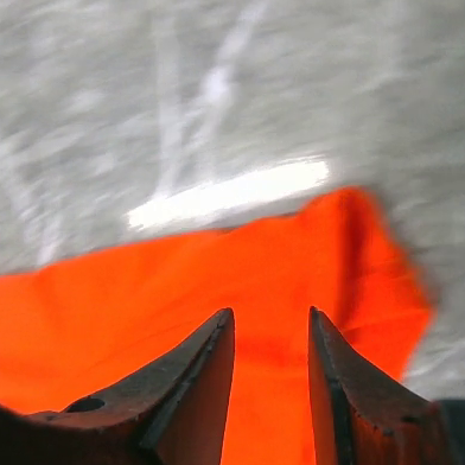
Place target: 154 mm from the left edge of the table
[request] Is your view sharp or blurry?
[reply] The view is rather blurry, especially in the background, and there is a bright glare on the surface.
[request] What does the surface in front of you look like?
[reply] Grey, shiny and streaked
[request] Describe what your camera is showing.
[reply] Two dark gripper fingers are held over a bright orange cloth with a folded corner, lying on a shiny grey surface.
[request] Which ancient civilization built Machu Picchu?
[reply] The Inca
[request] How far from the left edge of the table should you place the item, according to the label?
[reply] 154 mm
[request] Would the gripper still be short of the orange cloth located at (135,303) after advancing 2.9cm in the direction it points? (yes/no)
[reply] Yes.
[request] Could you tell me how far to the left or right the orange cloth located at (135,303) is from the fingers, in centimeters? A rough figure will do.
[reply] Left by 8cm.
